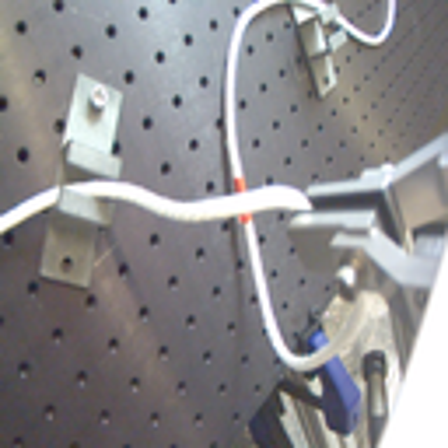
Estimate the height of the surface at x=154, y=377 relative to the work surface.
0.0 centimeters.
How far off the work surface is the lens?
21.0 centimeters.
